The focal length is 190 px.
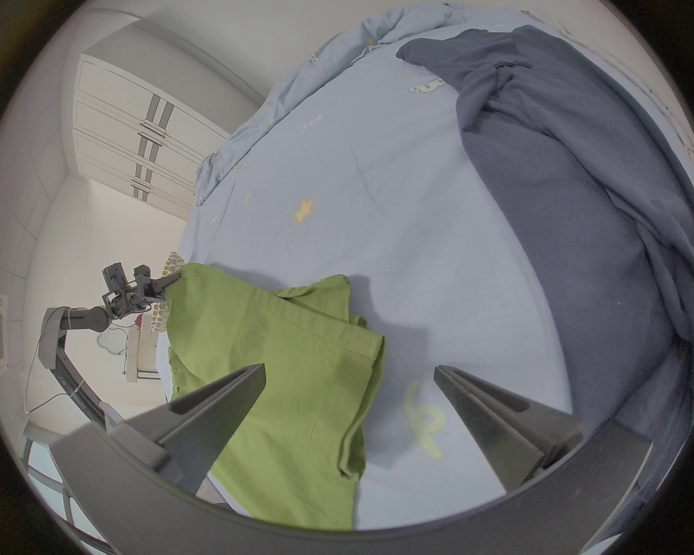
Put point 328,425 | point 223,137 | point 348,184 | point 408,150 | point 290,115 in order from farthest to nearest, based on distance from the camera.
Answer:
1. point 223,137
2. point 290,115
3. point 348,184
4. point 408,150
5. point 328,425

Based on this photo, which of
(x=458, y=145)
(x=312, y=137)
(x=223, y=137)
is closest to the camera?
(x=458, y=145)

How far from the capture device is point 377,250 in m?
0.14

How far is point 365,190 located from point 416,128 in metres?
0.09

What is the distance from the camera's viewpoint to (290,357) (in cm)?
13.4

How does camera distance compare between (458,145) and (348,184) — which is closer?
(458,145)

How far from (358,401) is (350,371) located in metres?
0.02

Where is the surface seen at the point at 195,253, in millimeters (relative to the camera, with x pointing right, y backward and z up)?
(-503, -516, 82)

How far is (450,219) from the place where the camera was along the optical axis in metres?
0.12

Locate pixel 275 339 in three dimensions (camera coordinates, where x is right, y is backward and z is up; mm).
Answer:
(-60, -147, -52)

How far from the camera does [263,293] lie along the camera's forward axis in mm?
170

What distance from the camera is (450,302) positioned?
0.337 ft

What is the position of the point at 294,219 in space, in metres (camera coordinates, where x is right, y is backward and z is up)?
(-0.064, -0.217, 0.071)

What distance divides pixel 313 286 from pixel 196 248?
2.046ft

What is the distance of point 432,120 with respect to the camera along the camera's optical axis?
146mm

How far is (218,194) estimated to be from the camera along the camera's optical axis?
579 millimetres

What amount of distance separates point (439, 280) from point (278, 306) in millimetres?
128

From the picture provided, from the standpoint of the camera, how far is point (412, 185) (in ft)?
0.46

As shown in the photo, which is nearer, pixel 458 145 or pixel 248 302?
pixel 458 145

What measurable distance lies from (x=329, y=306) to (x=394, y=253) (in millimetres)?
61

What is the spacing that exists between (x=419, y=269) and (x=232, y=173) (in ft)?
2.37

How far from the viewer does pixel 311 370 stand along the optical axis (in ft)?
0.40

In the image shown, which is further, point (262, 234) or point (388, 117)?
point (262, 234)
